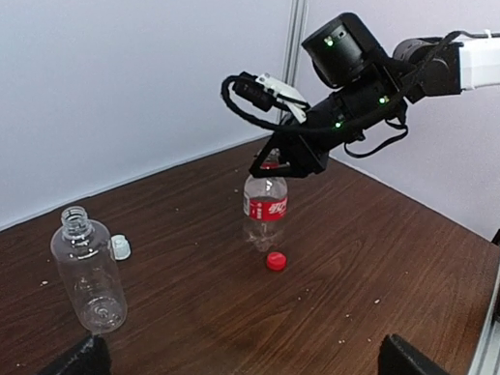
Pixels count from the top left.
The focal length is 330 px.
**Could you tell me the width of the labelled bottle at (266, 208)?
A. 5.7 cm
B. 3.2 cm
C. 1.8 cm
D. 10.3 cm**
A. 5.7 cm

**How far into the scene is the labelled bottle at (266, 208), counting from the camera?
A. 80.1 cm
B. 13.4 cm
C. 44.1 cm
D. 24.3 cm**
C. 44.1 cm

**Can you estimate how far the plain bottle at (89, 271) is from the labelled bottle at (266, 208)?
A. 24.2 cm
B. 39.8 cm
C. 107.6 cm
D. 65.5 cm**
A. 24.2 cm

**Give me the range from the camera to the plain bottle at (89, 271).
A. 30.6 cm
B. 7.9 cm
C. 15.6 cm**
A. 30.6 cm

